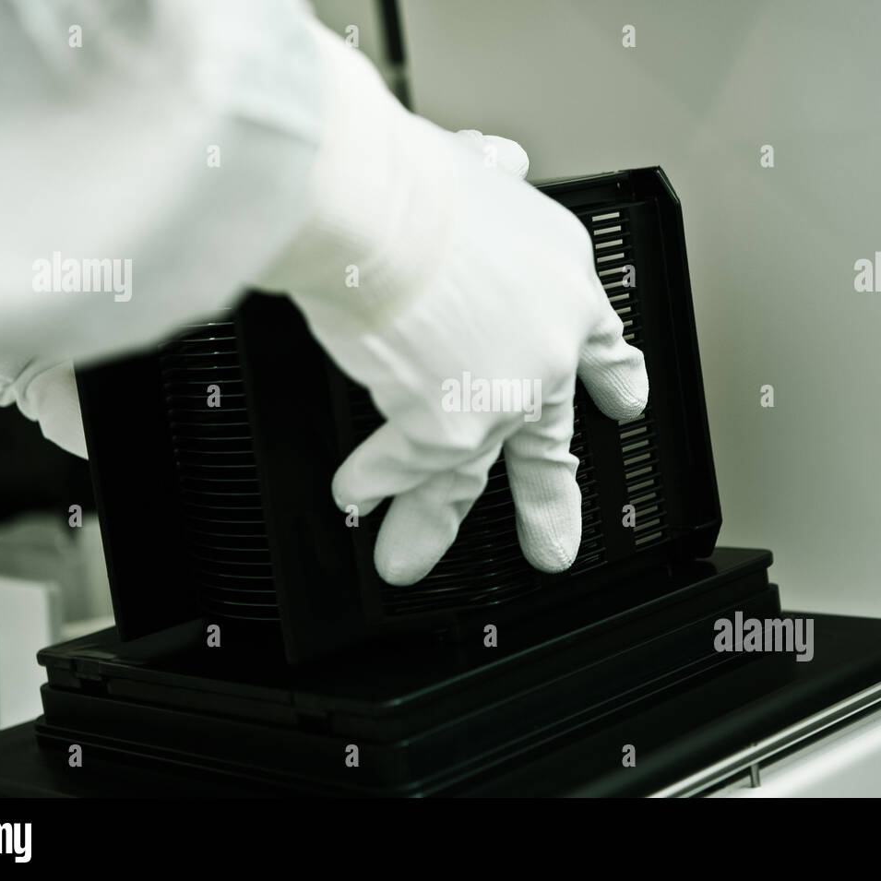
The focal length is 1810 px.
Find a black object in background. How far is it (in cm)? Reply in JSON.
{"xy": [279, 465], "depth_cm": 71.0}
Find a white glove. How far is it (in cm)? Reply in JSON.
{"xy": [451, 321], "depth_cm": 62.0}
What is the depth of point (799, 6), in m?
0.92
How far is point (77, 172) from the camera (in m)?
0.55
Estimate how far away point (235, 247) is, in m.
0.55
